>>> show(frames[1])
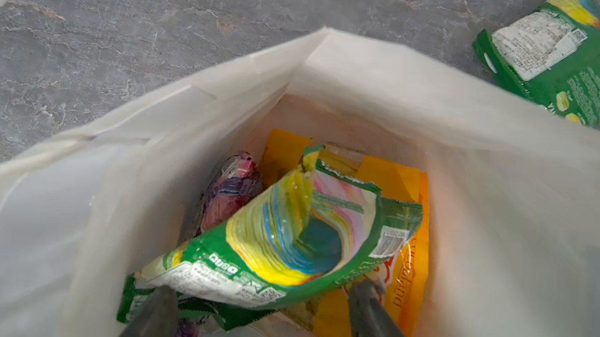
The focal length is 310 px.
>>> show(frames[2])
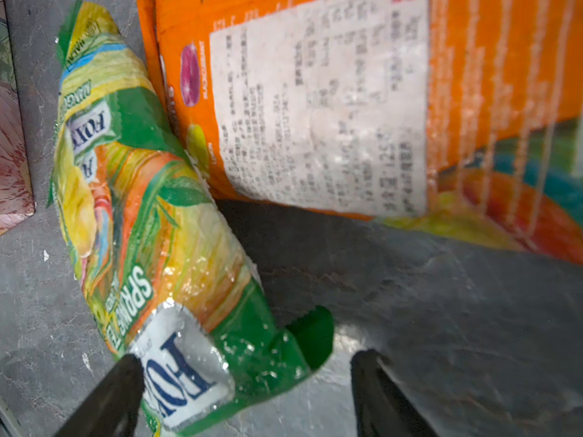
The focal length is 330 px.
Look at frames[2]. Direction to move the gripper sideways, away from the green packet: right.
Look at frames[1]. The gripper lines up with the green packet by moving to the right.
